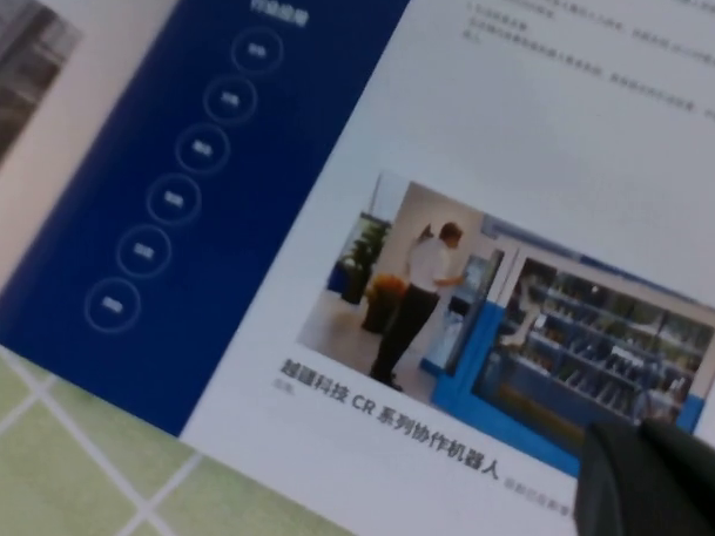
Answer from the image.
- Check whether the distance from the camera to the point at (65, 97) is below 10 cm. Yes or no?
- No
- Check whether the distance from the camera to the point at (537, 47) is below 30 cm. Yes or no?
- Yes
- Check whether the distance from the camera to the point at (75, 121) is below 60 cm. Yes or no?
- Yes
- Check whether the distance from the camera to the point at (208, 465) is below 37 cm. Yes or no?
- Yes
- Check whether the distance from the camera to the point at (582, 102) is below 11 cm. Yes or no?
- No
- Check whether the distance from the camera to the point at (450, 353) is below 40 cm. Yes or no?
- Yes
